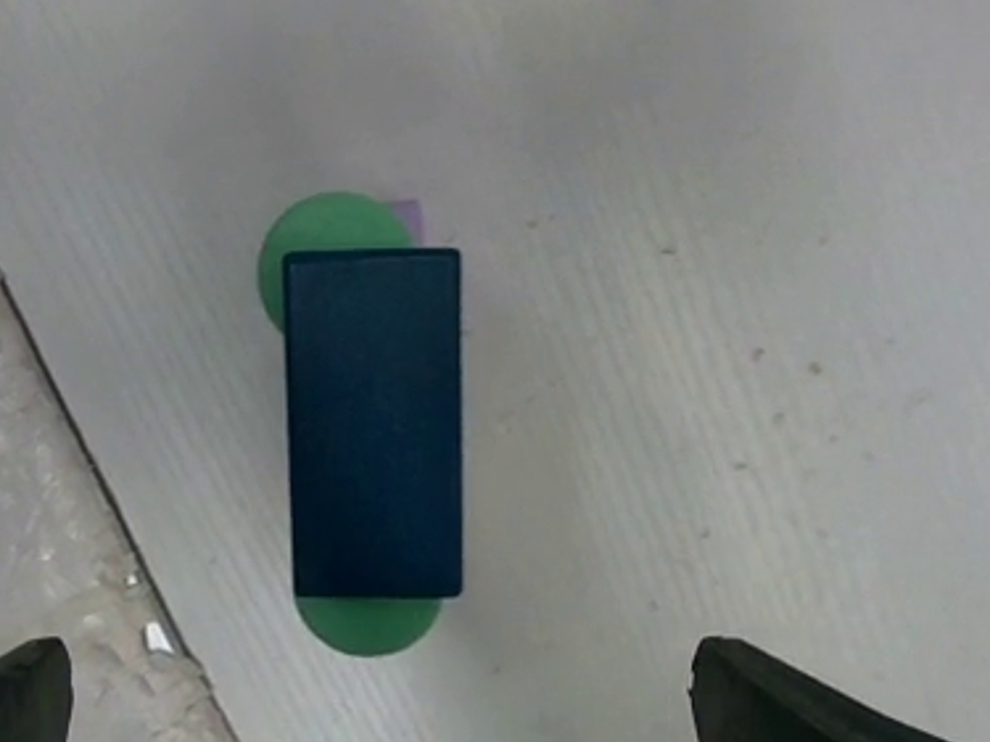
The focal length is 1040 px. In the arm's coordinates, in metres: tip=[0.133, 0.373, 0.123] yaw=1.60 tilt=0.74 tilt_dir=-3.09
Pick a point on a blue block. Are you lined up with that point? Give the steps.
Blue block: pixel (370, 312)
Spot straight below the gripper: (391, 592)
Offset right in the picture ≈ -0.004 m
Offset up in the picture ≈ 0.047 m
Picture right, in the arm's axes = (cos(yaw), sin(yaw)) = (cos(1.60), sin(1.60)) = (-0.029, 1.000)
Picture up, in the arm's axes = (-sin(yaw), cos(yaw)) = (-1.000, -0.029)
Move = offset right · picture right + offset up · picture up = -0.004 · (-0.029, 1.000) + 0.047 · (-1.000, -0.029) = (-0.047, -0.005) m
Target = tip + move = (0.133, 0.373) + (-0.047, -0.005) = (0.086, 0.368) m
Distance to move = √((-0.047)² + (-0.005)²) = 0.047 m
Lined up (within 0.02 m)? 0.047 ≥ 0.02, so no
